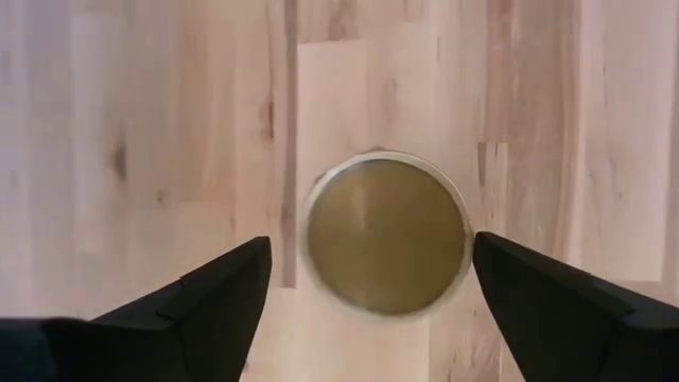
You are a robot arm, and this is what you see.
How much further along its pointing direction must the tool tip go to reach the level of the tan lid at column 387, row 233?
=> 0.7 cm
